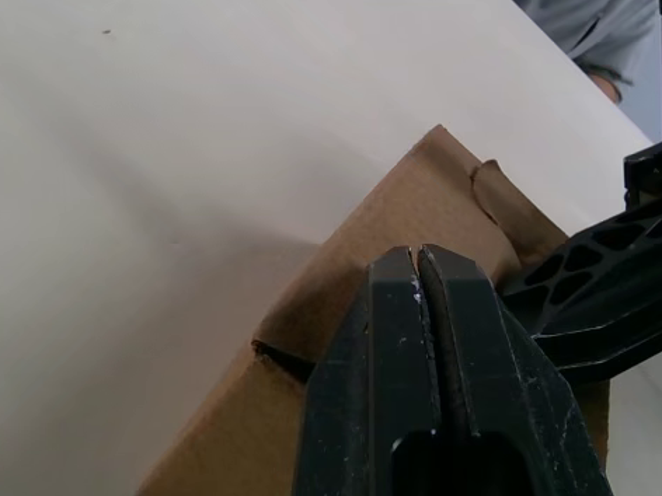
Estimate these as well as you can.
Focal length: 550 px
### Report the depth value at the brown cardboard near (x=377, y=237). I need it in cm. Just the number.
11.3

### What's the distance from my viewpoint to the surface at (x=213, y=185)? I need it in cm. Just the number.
17.7

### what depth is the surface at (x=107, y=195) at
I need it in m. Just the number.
0.153

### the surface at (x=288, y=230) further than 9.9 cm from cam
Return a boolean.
True

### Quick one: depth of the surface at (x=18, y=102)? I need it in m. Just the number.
0.154

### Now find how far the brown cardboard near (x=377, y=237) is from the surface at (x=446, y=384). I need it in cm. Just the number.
5.3

